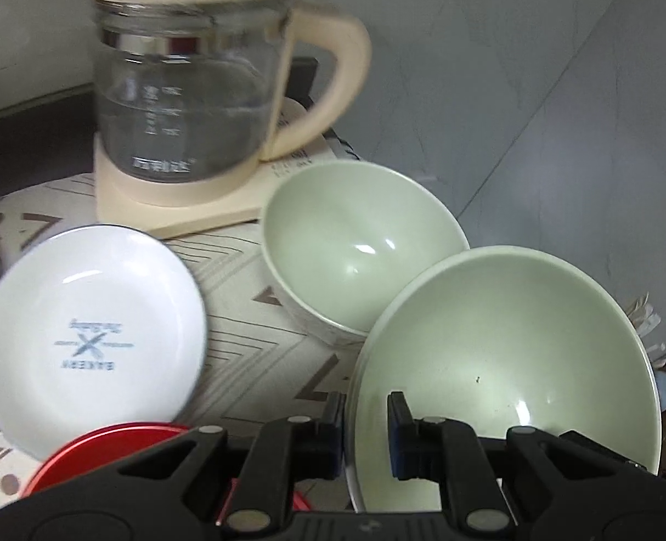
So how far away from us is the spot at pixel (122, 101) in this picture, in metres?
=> 0.223 m.
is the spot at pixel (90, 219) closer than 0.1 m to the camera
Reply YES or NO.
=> NO.
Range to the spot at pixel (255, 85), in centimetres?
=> 25.4 cm.
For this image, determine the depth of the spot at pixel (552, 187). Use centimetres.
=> 78.2 cm.
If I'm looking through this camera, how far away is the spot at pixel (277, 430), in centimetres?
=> 9.4 cm.
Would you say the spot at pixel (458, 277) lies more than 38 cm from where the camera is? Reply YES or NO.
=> NO.
